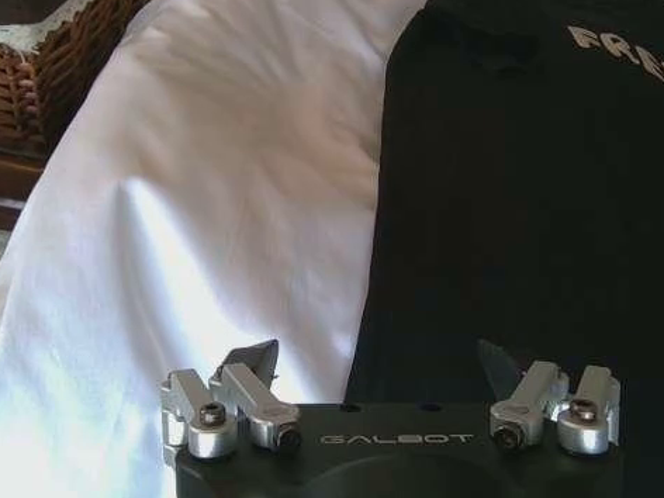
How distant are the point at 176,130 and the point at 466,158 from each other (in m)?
0.19

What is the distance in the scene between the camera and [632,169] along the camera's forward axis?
16.00 inches

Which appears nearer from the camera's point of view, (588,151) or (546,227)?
(546,227)

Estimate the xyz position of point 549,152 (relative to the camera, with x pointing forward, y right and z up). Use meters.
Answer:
(0.397, 0.159, 0.070)

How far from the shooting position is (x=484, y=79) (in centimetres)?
44.7

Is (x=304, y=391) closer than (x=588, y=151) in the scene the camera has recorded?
Yes

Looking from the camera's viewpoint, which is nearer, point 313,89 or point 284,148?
point 284,148

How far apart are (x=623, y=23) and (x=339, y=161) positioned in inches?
18.88

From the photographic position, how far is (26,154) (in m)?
0.34

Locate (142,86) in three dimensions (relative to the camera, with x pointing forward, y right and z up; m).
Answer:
(0.287, -0.098, 0.084)

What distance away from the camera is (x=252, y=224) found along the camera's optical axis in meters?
0.26

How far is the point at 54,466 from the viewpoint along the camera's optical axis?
196 millimetres

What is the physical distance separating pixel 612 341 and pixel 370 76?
257 mm

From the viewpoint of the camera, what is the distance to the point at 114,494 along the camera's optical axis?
201mm

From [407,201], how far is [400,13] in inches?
10.35

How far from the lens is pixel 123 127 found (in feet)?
0.86

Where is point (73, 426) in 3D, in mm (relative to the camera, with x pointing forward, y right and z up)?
(201, -91, -63)

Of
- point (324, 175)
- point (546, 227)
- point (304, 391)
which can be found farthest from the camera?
point (546, 227)

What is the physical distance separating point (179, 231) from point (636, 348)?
0.809 feet

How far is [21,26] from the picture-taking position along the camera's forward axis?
33.9 centimetres

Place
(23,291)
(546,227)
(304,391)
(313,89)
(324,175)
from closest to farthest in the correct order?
(23,291) → (304,391) → (324,175) → (546,227) → (313,89)

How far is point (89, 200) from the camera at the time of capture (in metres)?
0.23

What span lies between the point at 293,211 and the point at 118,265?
0.09 meters
